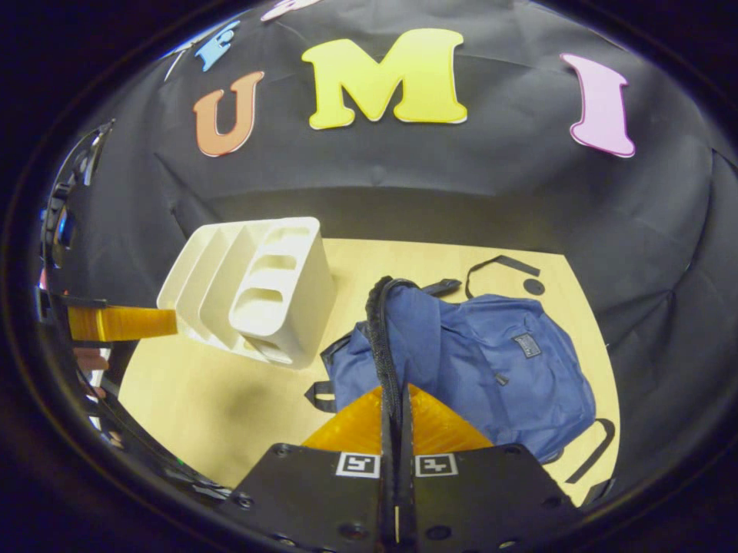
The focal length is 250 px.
Question: Camera-to-black cloth wall at pixel 443,184 range? I need it in centimetres.
Answer: 53.3

Question: the depth at the surface at 414,438? I need it in centimetres.
Answer: 7.8

Question: Please report the distance between the lens and the pale wooden table at pixel 212,406. I need it in centimetres.
Answer: 39.2

Question: How far from the camera would you say the surface at 277,286 is? I need it in centimetres.
Answer: 40.5

Question: how much farther is the surface at 203,220 compared to the surface at 470,218
I need it in centimetres.
Answer: 31.9

